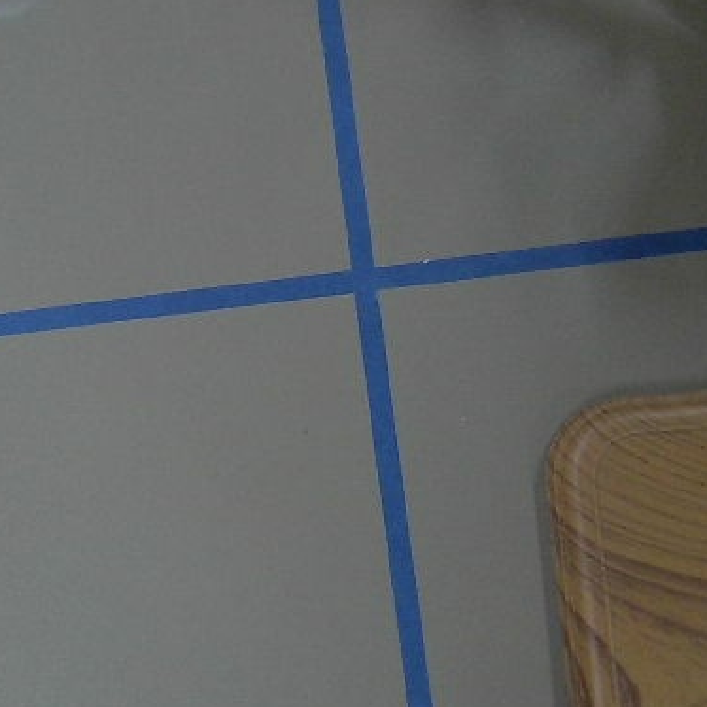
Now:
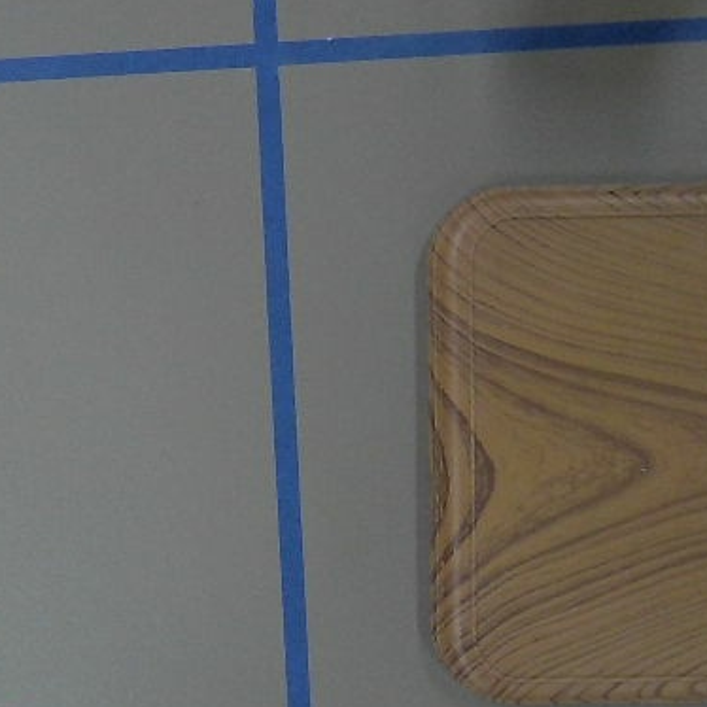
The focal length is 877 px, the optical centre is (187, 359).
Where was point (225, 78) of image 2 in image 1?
[324, 306]
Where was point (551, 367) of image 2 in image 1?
[688, 585]
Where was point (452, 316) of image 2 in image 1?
[580, 537]
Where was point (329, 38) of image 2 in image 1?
[426, 261]
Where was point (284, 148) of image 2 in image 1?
[389, 371]
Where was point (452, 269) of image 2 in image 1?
[575, 489]
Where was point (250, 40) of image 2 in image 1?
[346, 268]
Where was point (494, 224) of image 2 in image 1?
[614, 441]
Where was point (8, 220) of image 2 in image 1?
[118, 458]
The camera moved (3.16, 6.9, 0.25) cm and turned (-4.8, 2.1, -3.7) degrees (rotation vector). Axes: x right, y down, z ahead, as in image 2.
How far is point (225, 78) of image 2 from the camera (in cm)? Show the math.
Same point in image 1: (324, 306)
Lens distortion: small
Without the rotation = (324, 306) rotated by (4.8, -2.1, 3.7) degrees = (298, 240)
Shift in y = 240 - 78 = 162 px
Pixels from centre = 240 - 359 = -119 px
Depth = (focal length * move down - pixels from centre * move ahead) / shift = (877 * 6.9 - (-119) * 0.25) / 162 = (6051.3 - (-29.75)) / 162 = 6081.05 / 162 = 37.5 cm
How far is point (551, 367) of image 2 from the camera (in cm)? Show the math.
Same point in image 1: (688, 585)
Lens distortion: small
Without the rotation = (688, 585) rotated by (4.8, -2.1, 3.7) degrees = (625, 534)
Shift in y = 534 - 367 = 167 px
Pixels from centre = 534 - 359 = 175 px
Depth = (focal length * move down - pixels from centre * move ahead) / shift = (877 * 6.9 - 175 * 0.25) / 167 = (6051.3 - 43.75) / 167 = 6007.55 / 167 = 36.0 cm
